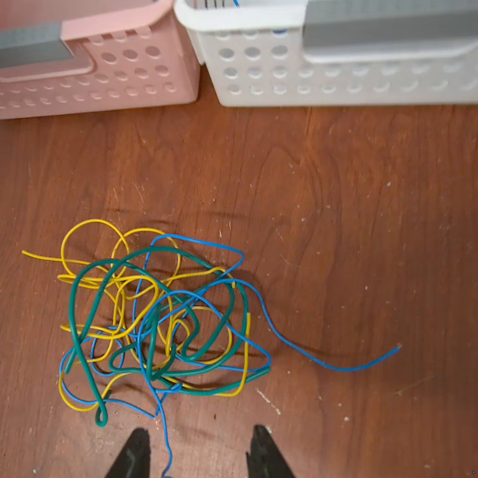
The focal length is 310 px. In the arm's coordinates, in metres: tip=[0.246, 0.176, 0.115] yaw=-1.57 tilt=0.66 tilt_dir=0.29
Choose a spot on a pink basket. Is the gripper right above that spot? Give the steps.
Pink basket: at (129, 63)
Where the gripper would land: (239, 385)
Offset right in the image ≈ -0.061 m
Offset up in the image ≈ 0.184 m
Image right, in the arm's axes = (cos(yaw), sin(yaw)) = (cos(-1.57), sin(-1.57)) = (0.001, -1.000)
Image up, in the arm's axes = (-sin(yaw), cos(yaw)) = (1.000, 0.001)
Move = offset right × image right + offset up × image up = -0.061 × (0.001, -1.000) + 0.184 × (1.000, 0.001) = (0.184, 0.061) m
Goal = tip + move = (0.246, 0.176) + (0.184, 0.061) = (0.430, 0.237) m
Distance to move = √(0.184² + 0.061²) = 0.194 m
Lined up (within 0.02 m)? 0.194 ≥ 0.02, so no
